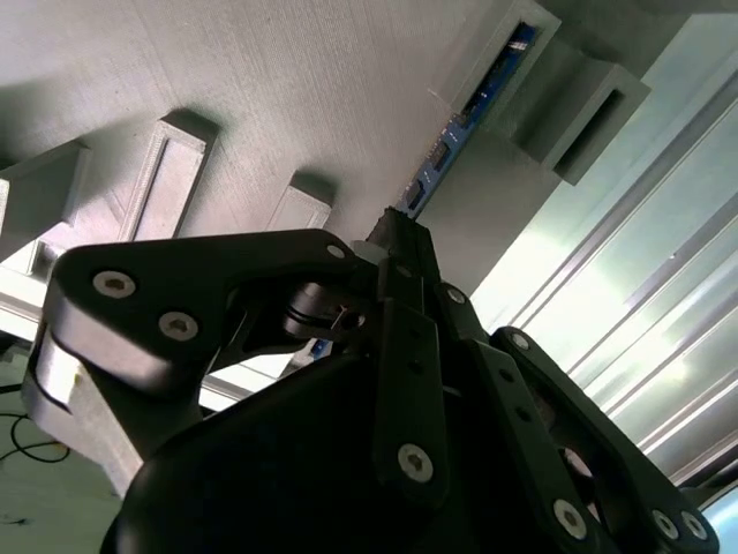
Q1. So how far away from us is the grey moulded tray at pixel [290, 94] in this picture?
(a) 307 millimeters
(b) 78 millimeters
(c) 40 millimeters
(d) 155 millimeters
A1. (d)

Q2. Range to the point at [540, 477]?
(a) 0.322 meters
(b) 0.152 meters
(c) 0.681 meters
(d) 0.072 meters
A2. (d)

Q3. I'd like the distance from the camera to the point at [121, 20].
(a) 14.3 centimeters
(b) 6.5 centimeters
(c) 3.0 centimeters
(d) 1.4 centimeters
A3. (a)

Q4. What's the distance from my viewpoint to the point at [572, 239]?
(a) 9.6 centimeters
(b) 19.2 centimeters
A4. (b)

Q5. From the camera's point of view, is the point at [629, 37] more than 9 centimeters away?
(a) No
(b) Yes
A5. (b)

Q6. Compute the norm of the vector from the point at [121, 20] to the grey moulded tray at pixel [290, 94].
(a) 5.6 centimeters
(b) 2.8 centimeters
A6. (a)

